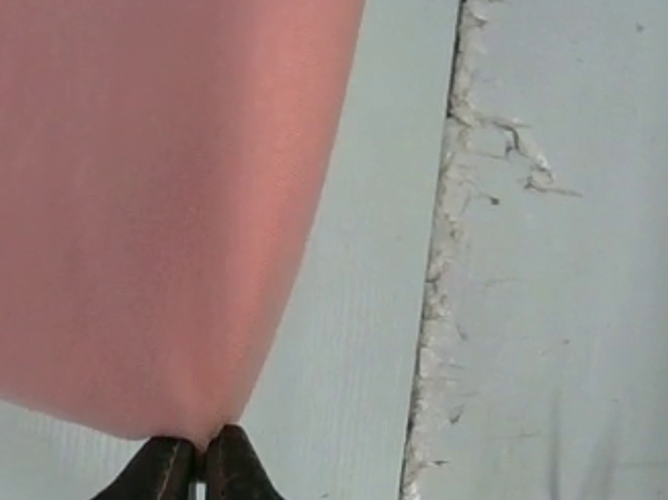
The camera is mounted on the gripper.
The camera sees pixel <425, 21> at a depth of 39.5cm.
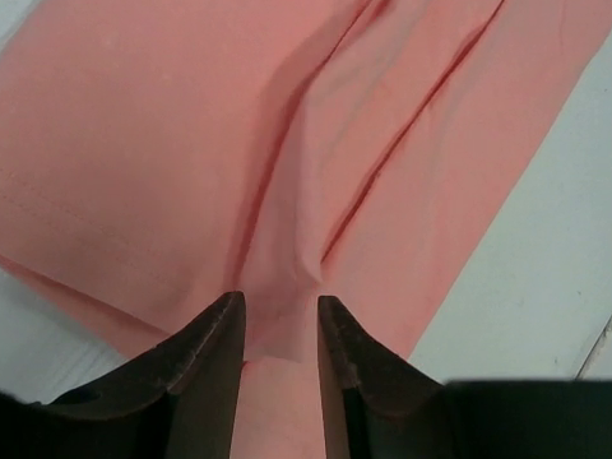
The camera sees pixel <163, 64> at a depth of 19.1cm.
